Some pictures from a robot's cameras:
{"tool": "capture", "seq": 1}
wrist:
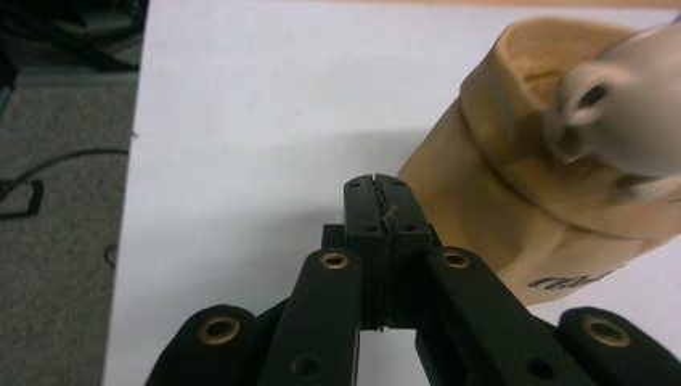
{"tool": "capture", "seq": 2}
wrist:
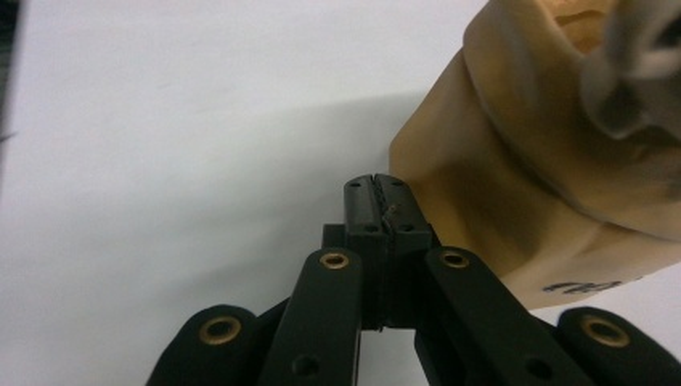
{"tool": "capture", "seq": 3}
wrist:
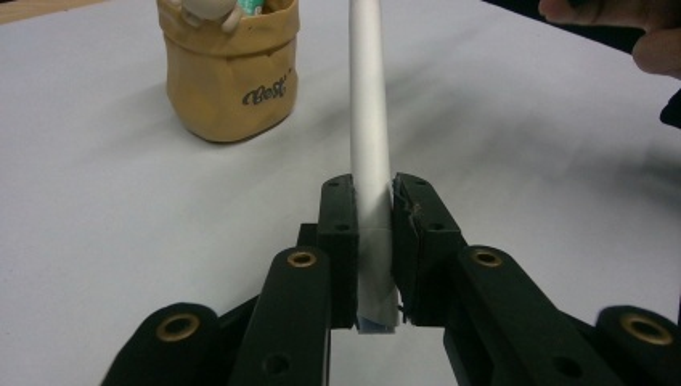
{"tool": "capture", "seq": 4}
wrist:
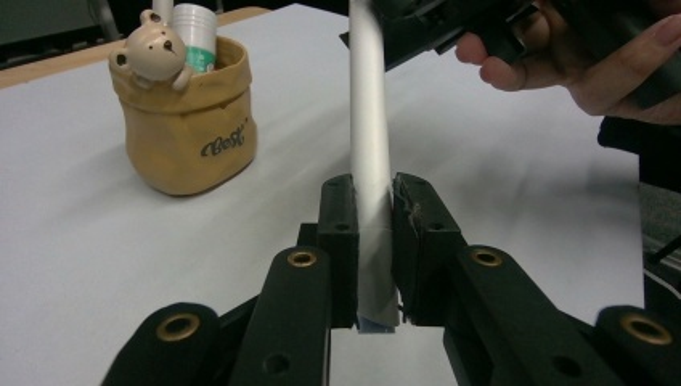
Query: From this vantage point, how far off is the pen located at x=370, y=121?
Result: The pen located at x=370, y=121 appears at a camera distance of 0.097 m.
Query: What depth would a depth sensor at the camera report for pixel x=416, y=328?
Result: From the lens, pixel x=416, y=328 is about 0.170 m away.
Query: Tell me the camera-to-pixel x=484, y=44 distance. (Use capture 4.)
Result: Pixel x=484, y=44 lies at roughly 0.173 m from the camera.
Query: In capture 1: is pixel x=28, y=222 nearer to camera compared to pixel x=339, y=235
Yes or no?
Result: no
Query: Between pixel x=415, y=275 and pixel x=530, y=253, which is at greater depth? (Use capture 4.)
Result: Of pixel x=415, y=275 and pixel x=530, y=253, the one sitting further away is pixel x=530, y=253.
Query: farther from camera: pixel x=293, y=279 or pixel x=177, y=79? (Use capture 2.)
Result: Measured from the camera, the farther of pixel x=293, y=279 and pixel x=177, y=79 is pixel x=177, y=79.
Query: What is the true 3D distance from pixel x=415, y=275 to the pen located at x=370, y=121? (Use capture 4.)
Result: Straight-line distance, pixel x=415, y=275 to the pen located at x=370, y=121: 0.044 m.
